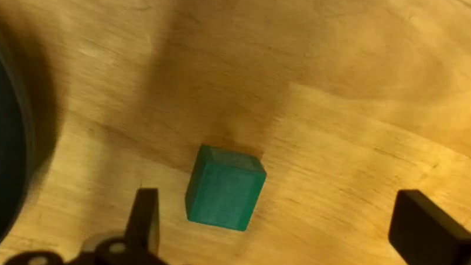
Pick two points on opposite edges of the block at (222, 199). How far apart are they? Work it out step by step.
True size ≈ 4.6 cm
Opposite edges: (216, 226), (234, 150)
Size in the image = √((234 − 216)² + (226 − 150)²) = 78 px
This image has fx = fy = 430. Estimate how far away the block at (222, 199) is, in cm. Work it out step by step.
Depth = focal length × true size ÷ size in the image = 430 × 4.6 ÷ 78 = 25.4 cm
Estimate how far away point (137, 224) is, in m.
0.129
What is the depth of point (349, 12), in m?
0.235
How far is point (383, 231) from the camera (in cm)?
29.0
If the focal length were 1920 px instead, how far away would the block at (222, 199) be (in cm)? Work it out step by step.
Depth = focal length × true size ÷ size in the image = 1920 × 4.6 ÷ 78 = 113.2 cm
